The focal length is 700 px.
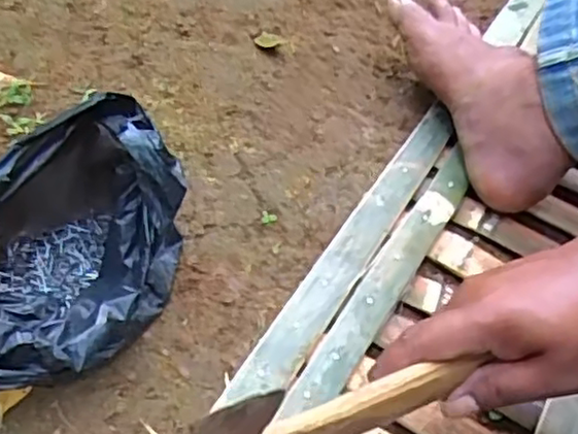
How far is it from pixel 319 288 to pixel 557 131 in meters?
0.21

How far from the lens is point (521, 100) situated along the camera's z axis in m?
0.57

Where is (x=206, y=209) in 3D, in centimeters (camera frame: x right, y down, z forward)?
(-6.7, -0.6, 56.4)

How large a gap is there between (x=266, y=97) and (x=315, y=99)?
0.05 meters

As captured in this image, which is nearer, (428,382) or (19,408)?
(428,382)

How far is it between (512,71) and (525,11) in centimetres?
24.6

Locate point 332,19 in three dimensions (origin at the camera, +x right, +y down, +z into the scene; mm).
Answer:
(45, -210, 753)

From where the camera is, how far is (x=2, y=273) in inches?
19.19

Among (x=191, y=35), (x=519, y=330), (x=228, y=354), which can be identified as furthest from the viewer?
(x=191, y=35)

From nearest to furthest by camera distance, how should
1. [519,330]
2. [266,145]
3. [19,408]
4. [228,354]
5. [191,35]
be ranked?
[519,330]
[19,408]
[228,354]
[266,145]
[191,35]

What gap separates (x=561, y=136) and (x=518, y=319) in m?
0.22

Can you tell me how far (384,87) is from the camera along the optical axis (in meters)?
0.69

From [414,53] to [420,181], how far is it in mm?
129

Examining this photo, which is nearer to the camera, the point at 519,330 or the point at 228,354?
the point at 519,330

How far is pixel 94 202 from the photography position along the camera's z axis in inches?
20.51

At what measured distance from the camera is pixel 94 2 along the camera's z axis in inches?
28.35

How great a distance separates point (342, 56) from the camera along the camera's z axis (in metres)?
0.71

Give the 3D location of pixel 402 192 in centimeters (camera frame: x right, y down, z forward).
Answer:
(9.2, -2.1, 59.3)

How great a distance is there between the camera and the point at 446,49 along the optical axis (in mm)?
630

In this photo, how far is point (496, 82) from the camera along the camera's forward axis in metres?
0.58

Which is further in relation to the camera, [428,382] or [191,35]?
[191,35]

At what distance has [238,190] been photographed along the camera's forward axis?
0.58 metres

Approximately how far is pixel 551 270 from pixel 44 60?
484 millimetres
